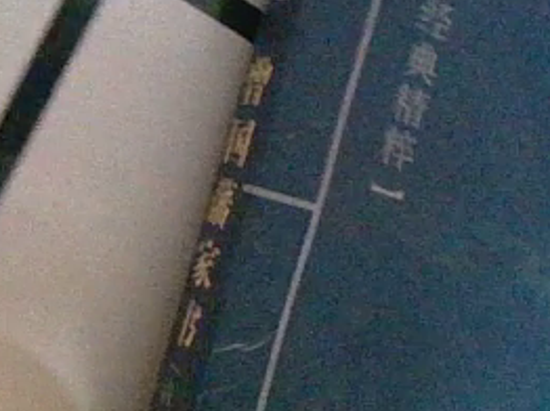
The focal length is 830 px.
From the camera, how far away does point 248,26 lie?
0.10 m

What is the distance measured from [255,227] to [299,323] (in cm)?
1.4

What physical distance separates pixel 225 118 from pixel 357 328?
0.101ft

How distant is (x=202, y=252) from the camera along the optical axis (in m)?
0.10

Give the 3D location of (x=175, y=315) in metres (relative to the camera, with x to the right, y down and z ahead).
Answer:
(-0.012, 0.013, 0.101)

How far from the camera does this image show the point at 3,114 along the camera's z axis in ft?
0.29

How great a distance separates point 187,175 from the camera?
3.87 inches

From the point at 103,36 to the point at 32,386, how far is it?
0.04 meters

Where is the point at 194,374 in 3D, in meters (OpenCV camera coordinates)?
(-0.009, 0.020, 0.097)

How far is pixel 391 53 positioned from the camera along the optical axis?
0.10 m

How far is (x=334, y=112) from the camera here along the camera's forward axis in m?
0.10

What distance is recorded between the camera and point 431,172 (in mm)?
105

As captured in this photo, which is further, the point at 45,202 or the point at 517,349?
the point at 517,349

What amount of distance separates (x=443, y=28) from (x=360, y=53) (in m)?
0.01

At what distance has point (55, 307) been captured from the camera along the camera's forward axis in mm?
94

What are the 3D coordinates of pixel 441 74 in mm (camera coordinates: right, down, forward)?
(21, -17, 104)

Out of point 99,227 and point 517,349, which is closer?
point 99,227

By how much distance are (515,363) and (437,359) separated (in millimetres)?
14

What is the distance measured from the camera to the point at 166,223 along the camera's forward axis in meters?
0.10
